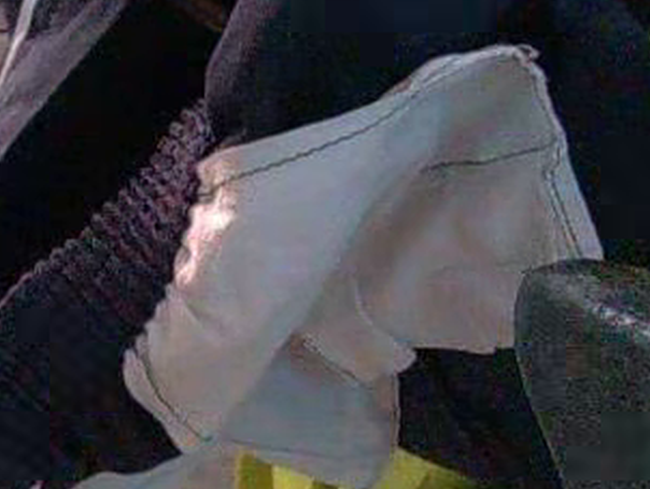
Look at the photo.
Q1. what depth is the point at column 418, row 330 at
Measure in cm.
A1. It's 29.2 centimetres away.

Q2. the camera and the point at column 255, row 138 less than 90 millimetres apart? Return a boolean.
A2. false

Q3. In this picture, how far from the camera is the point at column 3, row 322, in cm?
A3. About 21.5 centimetres.

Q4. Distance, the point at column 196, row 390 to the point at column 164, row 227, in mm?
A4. My estimate is 44 millimetres.

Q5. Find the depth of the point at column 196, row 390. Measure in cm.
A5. That's 22.2 centimetres.

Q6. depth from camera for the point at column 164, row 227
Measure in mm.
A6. Depth: 208 millimetres.

